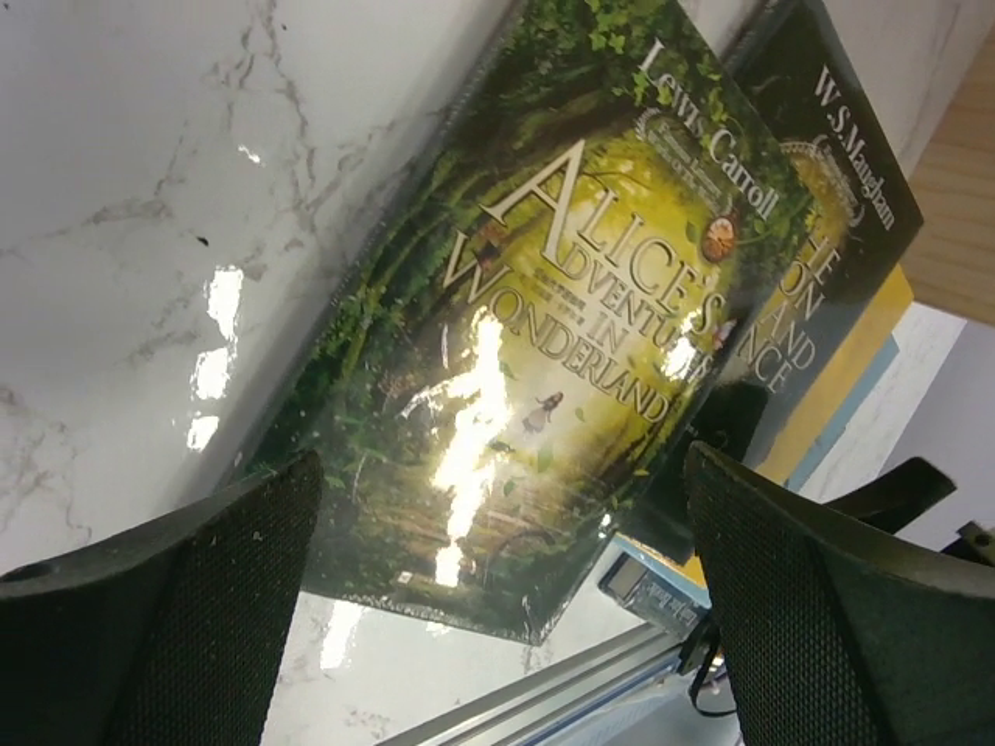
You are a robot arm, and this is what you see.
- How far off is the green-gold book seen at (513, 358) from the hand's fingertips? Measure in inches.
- About 2.1 in.
